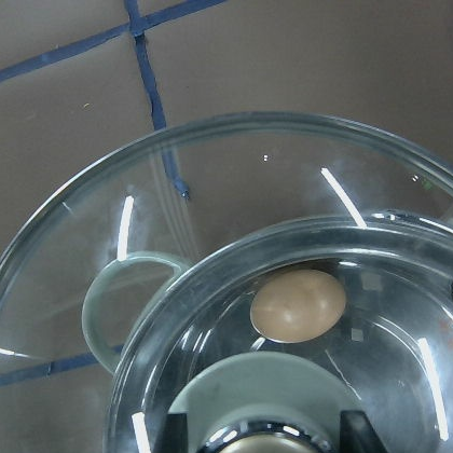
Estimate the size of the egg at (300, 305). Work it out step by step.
Physical span ≈ 5.2 cm
Edges: (251, 305), (345, 305)
Apparent span = 345 - 251 = 94 px
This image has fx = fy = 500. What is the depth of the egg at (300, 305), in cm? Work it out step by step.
Distance from the camera = focal length * physical span / apparent span = 500 * 5.2 / 94 = 27.7 cm
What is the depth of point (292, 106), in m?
0.360
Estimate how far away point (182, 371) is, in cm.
25.7
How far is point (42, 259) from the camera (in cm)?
21.6
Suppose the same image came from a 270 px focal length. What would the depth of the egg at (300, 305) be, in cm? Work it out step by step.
Distance from the camera = focal length * physical span / apparent span = 270 * 5.2 / 94 = 14.9 cm
